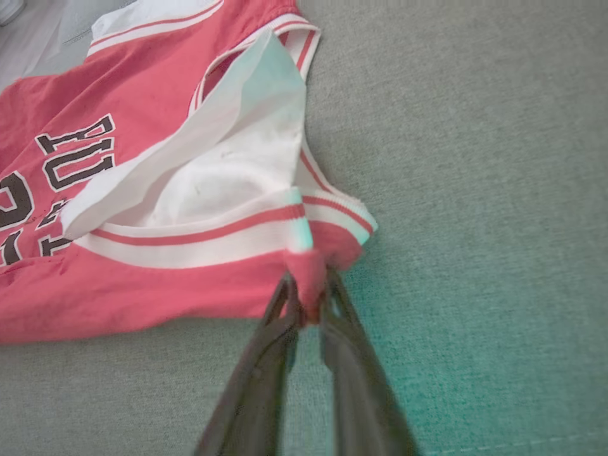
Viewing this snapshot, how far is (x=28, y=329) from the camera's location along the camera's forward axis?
0.163 meters

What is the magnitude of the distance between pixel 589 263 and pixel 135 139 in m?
0.238

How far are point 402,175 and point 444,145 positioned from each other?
0.87 inches

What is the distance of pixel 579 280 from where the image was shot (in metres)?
0.105

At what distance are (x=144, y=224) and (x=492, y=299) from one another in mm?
153

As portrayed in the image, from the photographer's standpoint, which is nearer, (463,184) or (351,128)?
(463,184)

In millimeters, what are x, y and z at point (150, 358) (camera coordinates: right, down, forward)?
(-77, 65, 151)

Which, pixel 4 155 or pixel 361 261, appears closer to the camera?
pixel 361 261

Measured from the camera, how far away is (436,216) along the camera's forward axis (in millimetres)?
129

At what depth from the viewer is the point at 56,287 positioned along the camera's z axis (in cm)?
16.1

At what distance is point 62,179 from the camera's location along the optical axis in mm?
214

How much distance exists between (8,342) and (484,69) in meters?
0.293

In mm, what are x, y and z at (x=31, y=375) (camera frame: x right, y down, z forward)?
(-162, 87, 174)

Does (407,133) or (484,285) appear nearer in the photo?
(484,285)

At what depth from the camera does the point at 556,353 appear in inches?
3.93

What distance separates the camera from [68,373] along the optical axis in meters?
0.165

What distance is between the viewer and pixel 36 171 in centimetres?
21.7

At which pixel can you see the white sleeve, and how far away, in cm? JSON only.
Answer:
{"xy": [216, 171], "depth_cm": 12.9}
